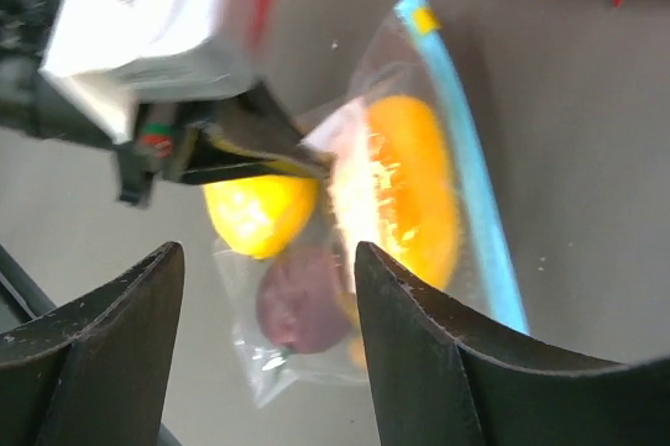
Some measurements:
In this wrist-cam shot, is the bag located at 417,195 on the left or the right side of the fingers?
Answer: right
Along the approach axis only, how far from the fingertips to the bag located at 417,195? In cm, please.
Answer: about 7 cm
